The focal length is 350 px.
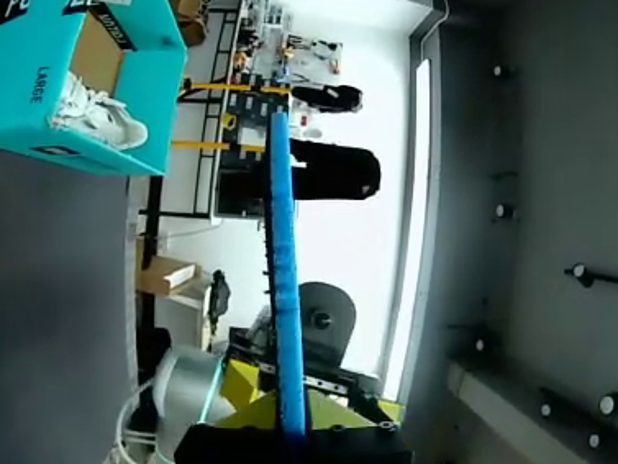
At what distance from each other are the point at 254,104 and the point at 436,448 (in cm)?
392.4

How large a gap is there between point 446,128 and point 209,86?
87.38 inches

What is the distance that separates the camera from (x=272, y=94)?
8.802 feet

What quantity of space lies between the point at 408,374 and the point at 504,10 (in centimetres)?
396.6

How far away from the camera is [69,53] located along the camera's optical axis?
0.23m

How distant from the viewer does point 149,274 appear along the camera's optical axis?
2.38 meters

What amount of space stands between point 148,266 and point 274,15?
105.94 inches

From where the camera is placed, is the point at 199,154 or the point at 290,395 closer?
the point at 290,395

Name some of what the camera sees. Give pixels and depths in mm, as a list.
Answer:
- shoebox [40, 71]: 227 mm
- insole [281, 251]: 92 mm

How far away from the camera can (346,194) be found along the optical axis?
2341mm

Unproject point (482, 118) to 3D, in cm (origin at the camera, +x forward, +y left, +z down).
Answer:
(311.1, -177.8, -118.7)

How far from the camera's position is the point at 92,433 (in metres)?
0.56

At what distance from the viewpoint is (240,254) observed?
126.35 inches

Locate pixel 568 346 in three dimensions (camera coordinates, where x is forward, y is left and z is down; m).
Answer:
(1.876, -1.877, 0.775)

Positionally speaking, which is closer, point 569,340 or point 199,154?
point 569,340

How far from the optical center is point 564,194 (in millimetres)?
2139

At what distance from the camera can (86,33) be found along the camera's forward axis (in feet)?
1.44
